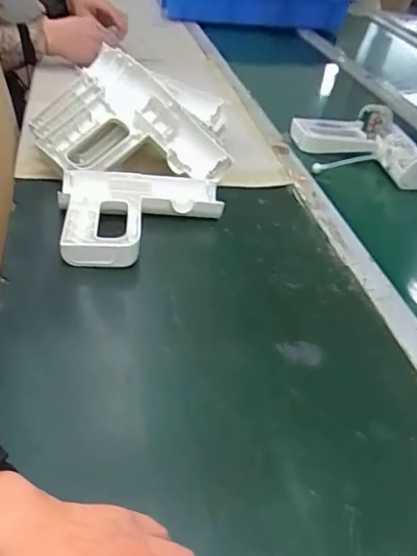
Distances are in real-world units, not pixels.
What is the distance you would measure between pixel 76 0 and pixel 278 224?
2.646 feet

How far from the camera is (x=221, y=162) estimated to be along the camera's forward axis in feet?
2.462

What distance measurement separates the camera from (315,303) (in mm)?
564

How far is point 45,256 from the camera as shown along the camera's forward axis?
0.532m

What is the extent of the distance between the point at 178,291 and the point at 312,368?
0.166 meters

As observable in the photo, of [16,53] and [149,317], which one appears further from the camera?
[16,53]

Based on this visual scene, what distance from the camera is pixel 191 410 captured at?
396mm

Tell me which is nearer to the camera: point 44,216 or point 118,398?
point 118,398

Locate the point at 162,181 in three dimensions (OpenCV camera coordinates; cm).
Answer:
(-6.6, -11.6, 69.3)

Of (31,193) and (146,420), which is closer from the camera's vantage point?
(146,420)

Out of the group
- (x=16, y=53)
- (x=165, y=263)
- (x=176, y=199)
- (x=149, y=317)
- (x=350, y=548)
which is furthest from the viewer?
(x=16, y=53)

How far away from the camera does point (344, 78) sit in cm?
217.8

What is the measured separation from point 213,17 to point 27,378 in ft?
5.055

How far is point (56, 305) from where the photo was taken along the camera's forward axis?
47.7cm

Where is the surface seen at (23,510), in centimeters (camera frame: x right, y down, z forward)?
(-9.7, 12.2, 22.3)

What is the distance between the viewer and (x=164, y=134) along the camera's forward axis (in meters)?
0.760

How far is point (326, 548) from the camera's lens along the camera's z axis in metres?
0.316

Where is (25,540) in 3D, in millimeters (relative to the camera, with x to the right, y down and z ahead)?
(-91, 131, 208)

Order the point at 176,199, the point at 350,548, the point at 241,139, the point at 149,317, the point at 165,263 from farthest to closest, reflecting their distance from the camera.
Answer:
the point at 241,139
the point at 176,199
the point at 165,263
the point at 149,317
the point at 350,548

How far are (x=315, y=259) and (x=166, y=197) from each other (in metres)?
0.201

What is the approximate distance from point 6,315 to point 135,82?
413 millimetres

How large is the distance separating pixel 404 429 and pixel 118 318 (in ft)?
0.921

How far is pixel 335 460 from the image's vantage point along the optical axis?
14.99 inches
